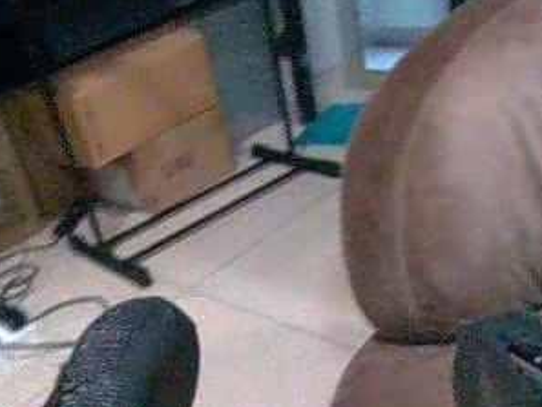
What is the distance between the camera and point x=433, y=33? 80.9 cm
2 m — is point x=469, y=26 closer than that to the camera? Yes
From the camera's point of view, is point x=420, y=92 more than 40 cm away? Yes
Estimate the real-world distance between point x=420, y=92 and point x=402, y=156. 7.1 cm
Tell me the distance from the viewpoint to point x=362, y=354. 80.3 cm
